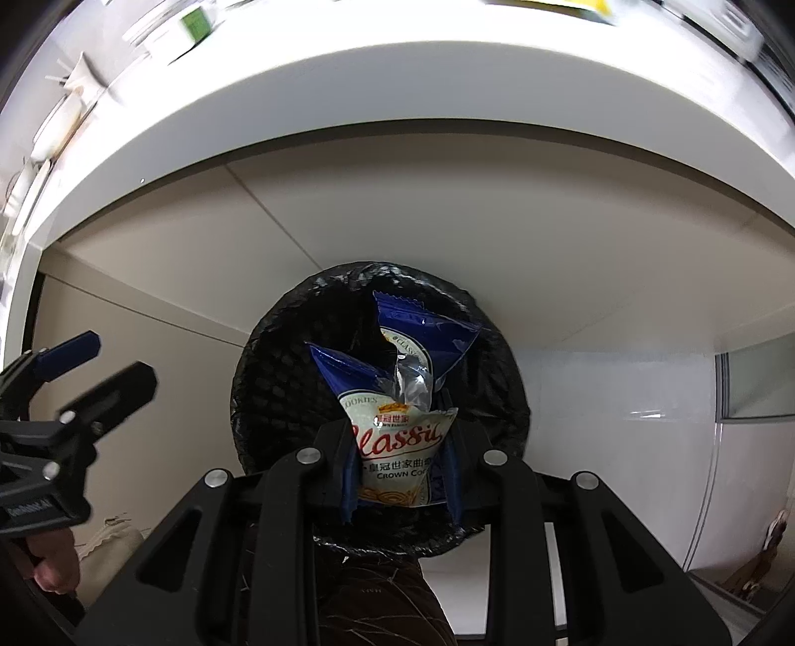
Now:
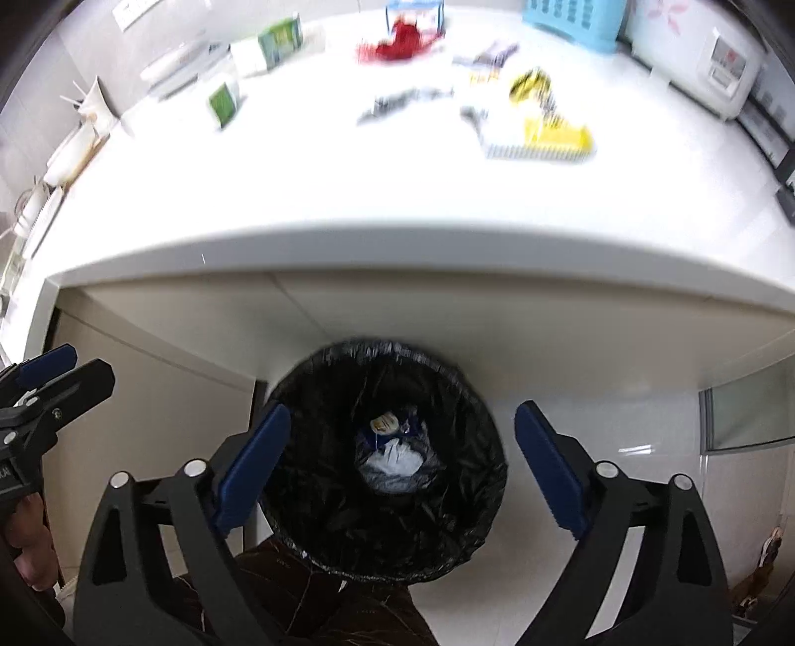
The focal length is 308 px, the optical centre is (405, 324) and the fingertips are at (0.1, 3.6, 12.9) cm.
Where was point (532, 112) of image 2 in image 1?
out of view
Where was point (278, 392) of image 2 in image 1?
[259, 331]
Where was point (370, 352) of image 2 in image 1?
[364, 275]
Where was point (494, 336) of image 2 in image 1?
[495, 255]
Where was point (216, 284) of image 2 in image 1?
[189, 206]
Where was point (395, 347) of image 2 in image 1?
[392, 268]
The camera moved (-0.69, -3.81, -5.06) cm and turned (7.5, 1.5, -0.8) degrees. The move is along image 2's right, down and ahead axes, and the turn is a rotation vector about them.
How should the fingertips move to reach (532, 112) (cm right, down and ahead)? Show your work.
Match in image 1: out of view, so can't triangulate
Depth ≈ 13.8 cm
Right of the camera ≈ 7.5 cm
Down from the camera ≈ -12.5 cm
Offset = (right, down, depth) - fingertips = (7.5, -12.5, 13.8) - (0.1, 3.6, 12.9) = (7.4, -16.1, 0.9) cm
Would closing now pinch that exact spot? no
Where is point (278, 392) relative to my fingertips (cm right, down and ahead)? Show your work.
Match in image 1: (259, 331)
Lens distortion: small
Without the rotation = (259, 331) rotated by (-7.5, -1.5, 0.8) degrees = (247, 370)
Parallax in x = 247 - 278 = -31 px
Pixels from centre = 247 - 405 = -158 px
Depth = (focal length * move right - pixels from centre * move ahead) / parallax = (308 * (-0.69) - (-158) * (-5.06)) / (-31) = (-212.52 - 799.48) / (-31) = -1012 / (-31) = 32.6 cm
Right of the camera ≈ -14.7 cm
Down from the camera ≈ 7.9 cm
Offset = (right, down, depth) - fingertips = (-14.7, 7.9, 32.6) - (0.1, 3.6, 12.9) = (-14.8, 4.3, 19.7) cm
Would closing now pinch that exact spot? no
